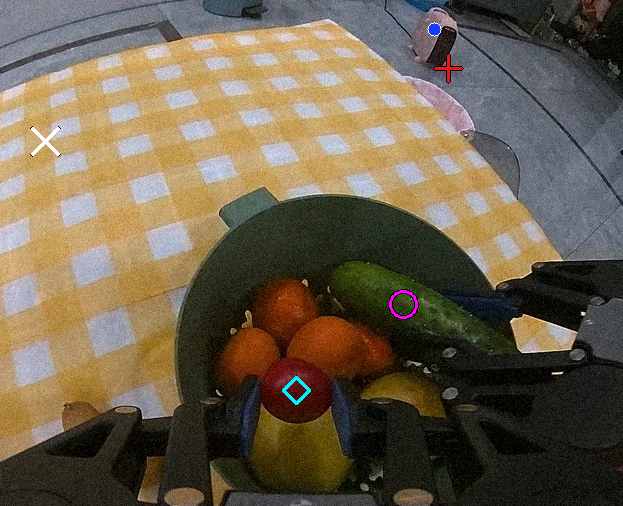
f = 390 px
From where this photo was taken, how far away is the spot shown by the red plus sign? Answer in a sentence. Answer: From where the picture was taken, the spot shown by the red plus sign is about 152.4cm away.
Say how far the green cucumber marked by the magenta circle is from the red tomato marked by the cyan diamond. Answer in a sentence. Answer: The real-world distance between the green cucumber marked by the magenta circle and the red tomato marked by the cyan diamond is approximately 10.0cm.
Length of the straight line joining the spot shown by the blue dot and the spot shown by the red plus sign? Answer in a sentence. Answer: The vector from the spot shown by the blue dot to the spot shown by the red plus sign has a length of 24.8cm.
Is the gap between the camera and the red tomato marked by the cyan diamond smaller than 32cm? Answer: Yep.
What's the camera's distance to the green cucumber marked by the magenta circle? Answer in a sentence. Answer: The distance from the camera to the green cucumber marked by the magenta circle is 21.9cm.
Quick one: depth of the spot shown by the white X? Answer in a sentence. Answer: The photo places the spot shown by the white X at a depth of 30.2cm.
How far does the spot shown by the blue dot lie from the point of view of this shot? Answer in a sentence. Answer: The depth at the spot shown by the blue dot is 131.6cm.
